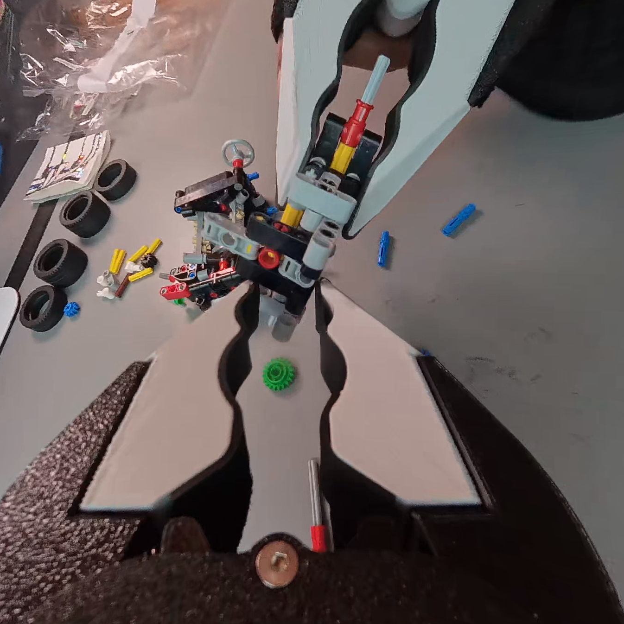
### Find out if the green gear at column 278, row 373 is farther than 60 centimeters from the camera
[1] Yes
[2] No
[2] No

### what is distance of the black-and-grey assembly at column 283, row 235 to the camera
[1] 13 centimeters
[2] 20 centimeters
[1] 13 centimeters

### how far away is the table at column 573, row 312 from the camera in this shot
[1] 20 centimeters
[2] 10 centimeters
[1] 20 centimeters

### The surface at column 494, row 500 and the surface at column 318, row 374: which is further from the camera?
[1] the surface at column 494, row 500
[2] the surface at column 318, row 374
[2] the surface at column 318, row 374

### i need the depth for the surface at column 617, row 419
[1] 25 centimeters
[2] 8 centimeters
[3] 12 centimeters
[4] 17 centimeters
[4] 17 centimeters

